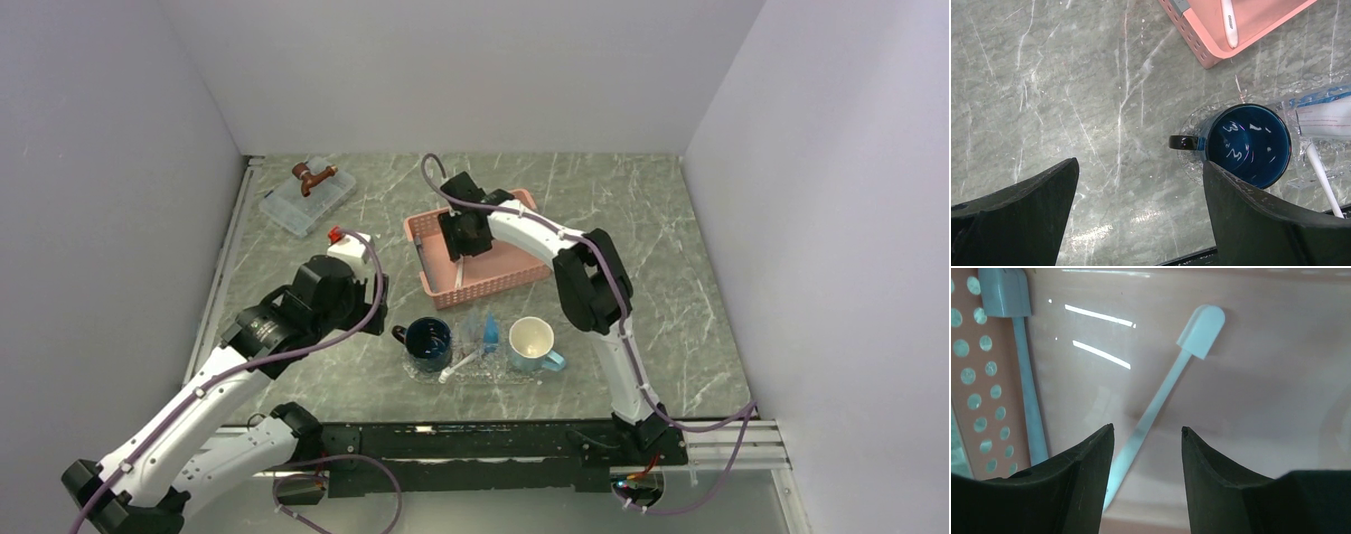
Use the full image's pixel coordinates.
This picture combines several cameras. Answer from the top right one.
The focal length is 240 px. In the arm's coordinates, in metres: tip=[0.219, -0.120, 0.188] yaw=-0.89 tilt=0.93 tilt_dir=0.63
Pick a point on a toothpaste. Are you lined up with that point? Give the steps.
Toothpaste: pixel (1346, 113)
Spot straight below the gripper: (1136, 154)
Gap right in the picture ≈ 0.173 m
Gap up in the picture ≈ 0.042 m
Picture right, in the arm's axes = (cos(yaw), sin(yaw)) = (cos(-0.89), sin(-0.89)) = (0.629, -0.777)
Picture up, in the arm's axes = (-sin(yaw), cos(yaw)) = (0.777, 0.629)
Move = gap right × picture right + gap up × picture up = 0.173 × (0.629, -0.777) + 0.042 × (0.777, 0.629) = (0.141, -0.108) m
Goal = tip + move = (0.219, -0.120) + (0.141, -0.108) = (0.360, -0.228) m
Distance to move = √(0.141² + (-0.108)²) = 0.178 m
Lined up (within 0.02 m)? 0.178 ≥ 0.02, so no
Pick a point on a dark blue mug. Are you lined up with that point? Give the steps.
Dark blue mug: pixel (1248, 144)
Spot straight below the gripper: (1136, 154)
Gap right in the picture ≈ 0.139 m
Gap up in the picture ≈ 0.015 m
Picture right, in the arm's axes = (cos(yaw), sin(yaw)) = (cos(-0.89), sin(-0.89)) = (0.629, -0.777)
Picture up, in the arm's axes = (-sin(yaw), cos(yaw)) = (0.777, 0.629)
Move = gap right × picture right + gap up × picture up = 0.139 × (0.629, -0.777) + 0.015 × (0.777, 0.629) = (0.099, -0.099) m
Goal = tip + move = (0.219, -0.120) + (0.099, -0.099) = (0.318, -0.219) m
Distance to move = √(0.099² + (-0.099)²) = 0.140 m
Lined up (within 0.02 m)? 0.140 ≥ 0.02, so no
